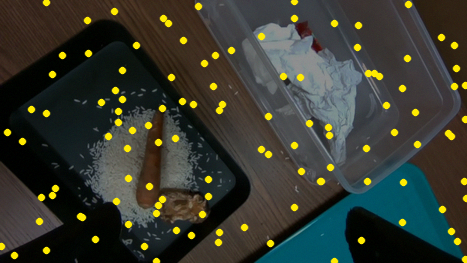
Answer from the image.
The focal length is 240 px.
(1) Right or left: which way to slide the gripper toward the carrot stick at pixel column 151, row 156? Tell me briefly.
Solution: That's left.
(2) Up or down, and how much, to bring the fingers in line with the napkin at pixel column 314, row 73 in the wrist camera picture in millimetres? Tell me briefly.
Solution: Approximately 7 mm up.
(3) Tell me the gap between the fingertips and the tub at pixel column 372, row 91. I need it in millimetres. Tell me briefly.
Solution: The fingertips are 363 mm from the tub at pixel column 372, row 91.
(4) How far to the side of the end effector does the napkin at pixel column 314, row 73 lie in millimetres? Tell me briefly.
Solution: 101 mm to the right to line up with the napkin at pixel column 314, row 73.
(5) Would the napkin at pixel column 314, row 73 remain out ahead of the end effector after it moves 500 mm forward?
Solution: no
